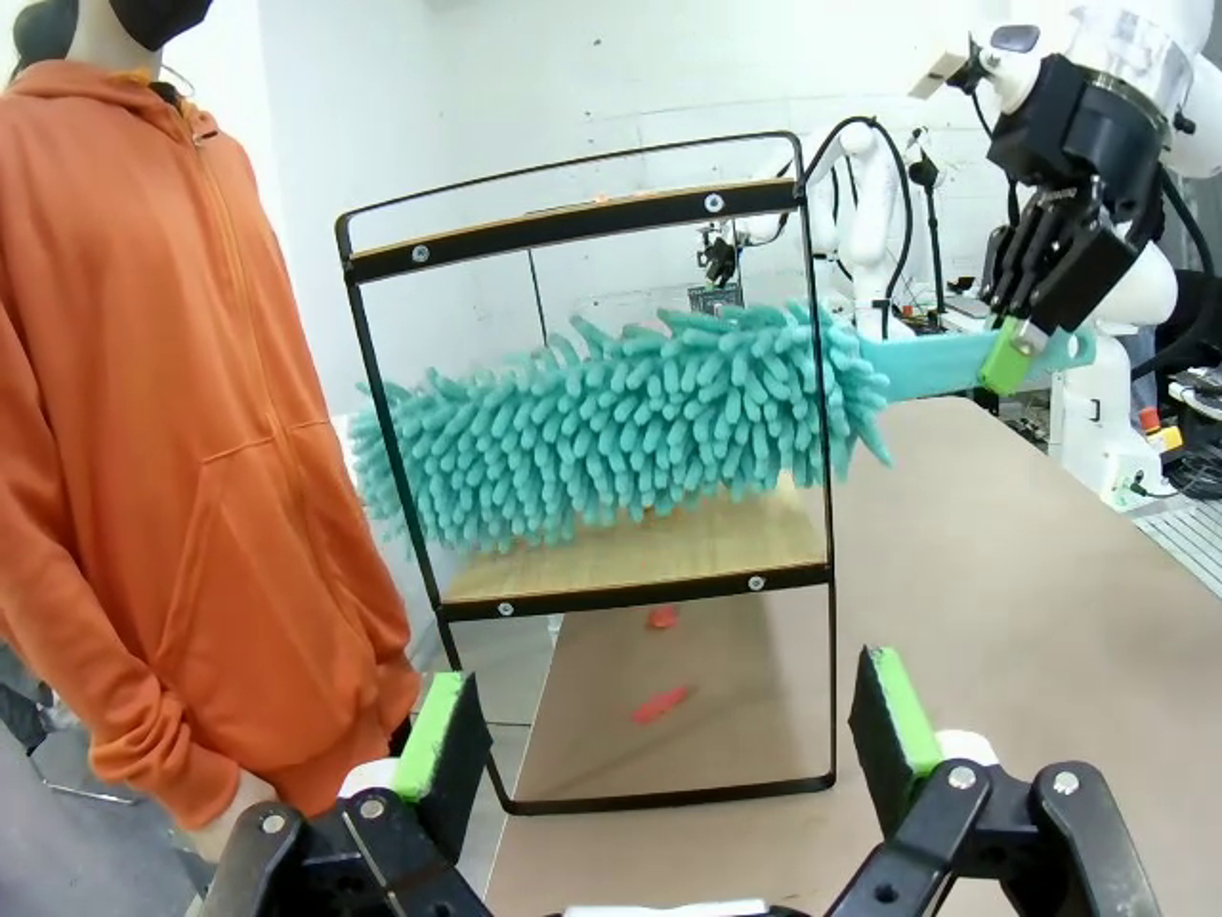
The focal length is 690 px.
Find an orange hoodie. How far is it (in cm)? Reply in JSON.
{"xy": [197, 591], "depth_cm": 44.0}
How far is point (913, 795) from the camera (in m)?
0.09
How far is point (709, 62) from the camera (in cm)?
307.8
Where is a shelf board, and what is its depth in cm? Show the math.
Pixel: (707, 549)
Opposite edges: (457, 576), (822, 527)
Span in the image = sqrt((822 - 457)**2 + (576 - 527)**2) = 368 px
Real span ~ 19.7 cm
Distance = focal length * real span / span in the image = 690 * 19.7 / 368 = 36.9 cm
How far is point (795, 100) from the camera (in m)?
3.09
